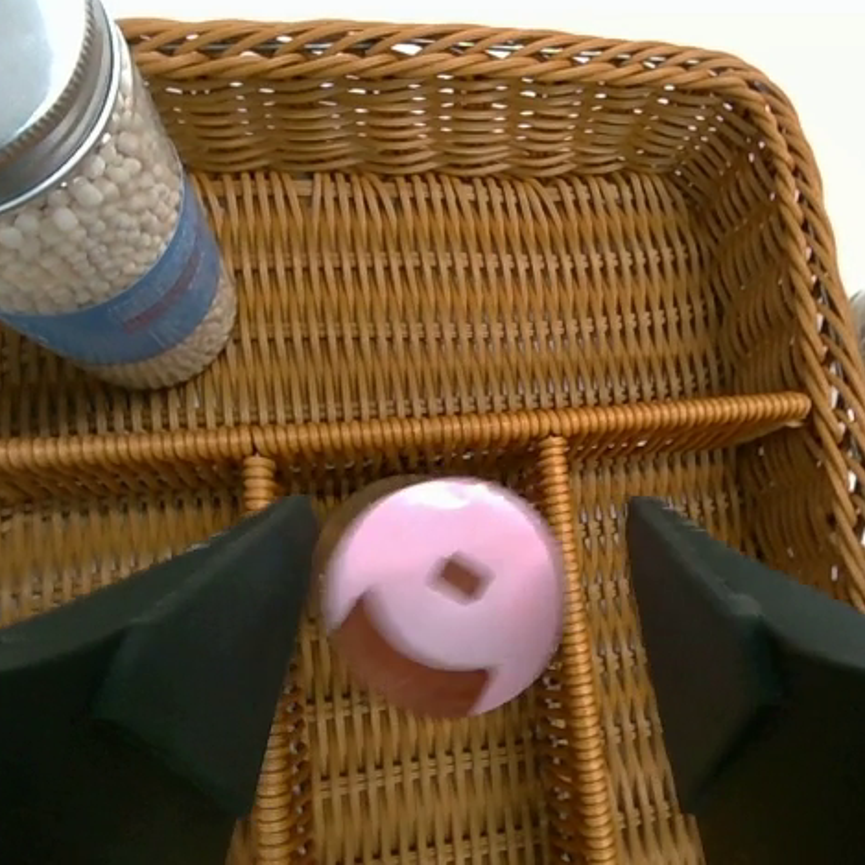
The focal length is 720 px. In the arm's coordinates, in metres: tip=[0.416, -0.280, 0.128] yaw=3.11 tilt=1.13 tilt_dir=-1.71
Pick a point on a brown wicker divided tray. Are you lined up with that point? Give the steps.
Brown wicker divided tray: at (467, 54)
Where the gripper would land if lowered vertically: (467, 512)
Error right in the picture ≈ 0.007 m
Error up in the picture ≈ 0.152 m
Picture right, in the arm's axes = (cos(yaw), sin(yaw)) = (cos(3.11), sin(3.11)) = (-1.000, 0.032)
Picture up, in the arm's axes = (-sin(yaw), cos(yaw)) = (-0.032, -1.000)
Move = error right * picture right + error up * picture up = 0.007 * (-1.000, 0.032) + 0.152 * (-0.032, -1.000) = (-0.012, -0.152) m
Target = tip + move = (0.416, -0.280) + (-0.012, -0.152) = (0.404, -0.432) m
Distance to move = sqrt((-0.012)^2 + (-0.152)^2) = 0.152 m
Lined up (within 0.02 m)? 0.152 >= 0.02, so no
